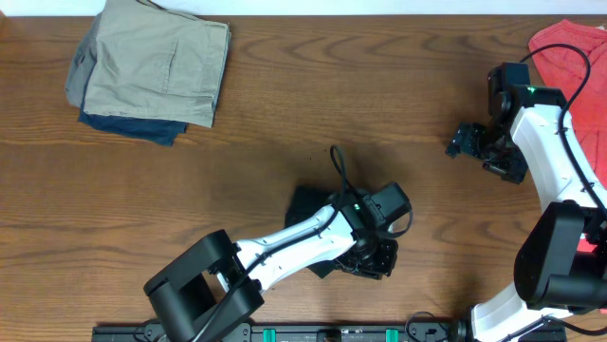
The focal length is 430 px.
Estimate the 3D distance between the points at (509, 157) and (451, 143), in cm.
10.1
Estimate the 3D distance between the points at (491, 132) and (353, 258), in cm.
30.0
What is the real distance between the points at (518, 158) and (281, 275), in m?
0.51
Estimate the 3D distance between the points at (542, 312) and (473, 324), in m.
0.18
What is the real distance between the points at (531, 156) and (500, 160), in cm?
19.8
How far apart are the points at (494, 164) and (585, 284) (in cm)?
32.6
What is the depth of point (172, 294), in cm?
45.9
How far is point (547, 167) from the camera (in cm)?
50.9
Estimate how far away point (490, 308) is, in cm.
63.3
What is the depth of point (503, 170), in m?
0.75
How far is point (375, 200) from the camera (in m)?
0.66
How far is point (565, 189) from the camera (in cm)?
46.7
